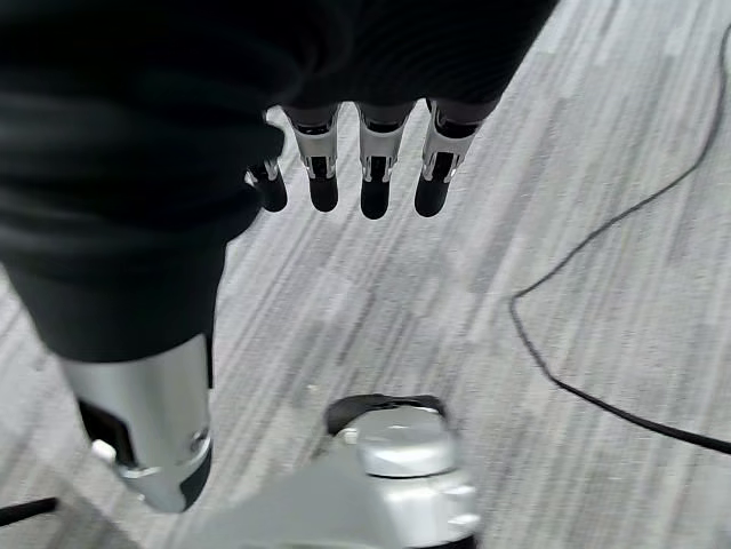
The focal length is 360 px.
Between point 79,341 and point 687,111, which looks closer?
point 79,341

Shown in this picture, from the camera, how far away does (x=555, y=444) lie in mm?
543

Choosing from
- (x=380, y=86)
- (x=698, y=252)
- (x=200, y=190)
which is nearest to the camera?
(x=200, y=190)

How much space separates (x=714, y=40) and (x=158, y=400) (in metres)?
1.111

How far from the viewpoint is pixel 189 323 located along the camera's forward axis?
2.72 inches

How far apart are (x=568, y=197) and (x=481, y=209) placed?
15.2cm

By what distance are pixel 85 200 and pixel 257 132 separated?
0.030 metres

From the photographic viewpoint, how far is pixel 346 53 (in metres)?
0.072

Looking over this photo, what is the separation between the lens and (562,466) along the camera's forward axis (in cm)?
53.5

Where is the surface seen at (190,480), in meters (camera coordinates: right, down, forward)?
(-0.038, 0.046, 0.089)

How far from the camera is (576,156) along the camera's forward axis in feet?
2.156

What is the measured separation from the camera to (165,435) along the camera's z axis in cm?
7.7

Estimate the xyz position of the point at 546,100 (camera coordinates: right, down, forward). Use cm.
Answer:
(38.2, -37.0, 69.1)

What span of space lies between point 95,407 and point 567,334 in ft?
2.129

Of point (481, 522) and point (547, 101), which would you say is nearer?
point (481, 522)

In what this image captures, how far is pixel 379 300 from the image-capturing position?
62.2 centimetres

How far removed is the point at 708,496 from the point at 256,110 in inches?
29.82

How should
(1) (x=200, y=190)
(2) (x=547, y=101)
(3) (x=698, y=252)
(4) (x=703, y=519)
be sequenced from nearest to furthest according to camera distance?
(1) (x=200, y=190), (4) (x=703, y=519), (3) (x=698, y=252), (2) (x=547, y=101)

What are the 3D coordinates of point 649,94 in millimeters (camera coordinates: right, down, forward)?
(567, -374, 671)

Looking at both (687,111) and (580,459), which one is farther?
(687,111)

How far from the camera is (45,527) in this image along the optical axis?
612mm

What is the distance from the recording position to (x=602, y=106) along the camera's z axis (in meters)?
0.676

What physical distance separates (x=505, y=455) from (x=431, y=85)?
59.1 centimetres
